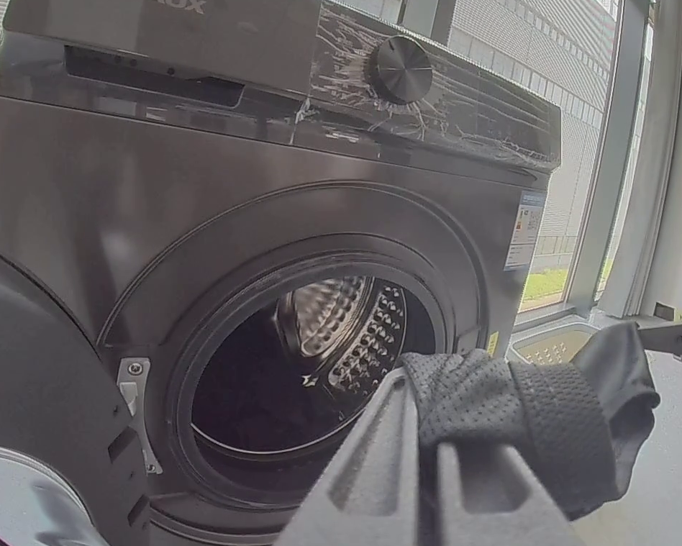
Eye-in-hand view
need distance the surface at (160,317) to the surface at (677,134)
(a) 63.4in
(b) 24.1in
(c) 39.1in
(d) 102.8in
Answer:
d
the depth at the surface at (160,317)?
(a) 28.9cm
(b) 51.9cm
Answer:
a
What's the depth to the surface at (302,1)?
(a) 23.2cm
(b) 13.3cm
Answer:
a
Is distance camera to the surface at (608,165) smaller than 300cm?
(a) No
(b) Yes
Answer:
b
